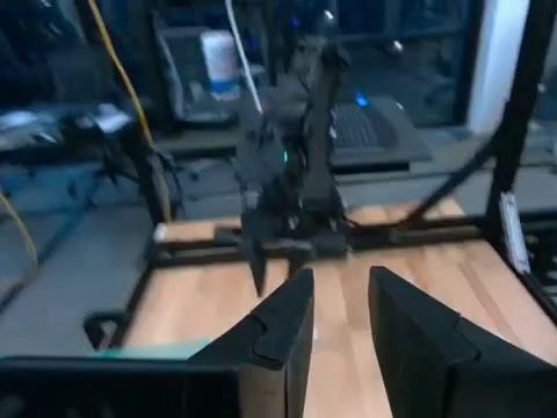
<question>is the spot at 427,65 nearer to camera compared to the spot at 181,351</question>
<answer>No</answer>
<question>At what distance from the camera does the spot at 28,72 appear, in cm?</question>
<answer>335 cm</answer>
<question>Give the range difference of the spot at 21,103 relative to the spot at 0,280. [cm]</question>
<answer>122 cm</answer>
